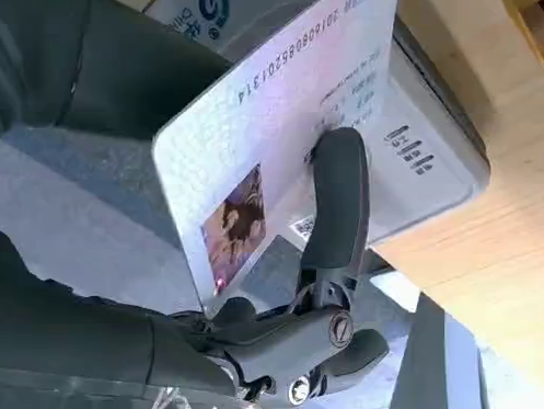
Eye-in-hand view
camera distance pixel (x=528, y=331) minus pixel (x=527, y=19): 8.3 inches
pixel (x=498, y=283) camera distance: 10.4 inches
pixel (x=227, y=48) z-depth: 5.5 inches
more distant of pixel (x=541, y=306) / pixel (x=418, y=92): Pixel (x=541, y=306)
pixel (x=415, y=400) distance from viewpoint: 49.1 inches
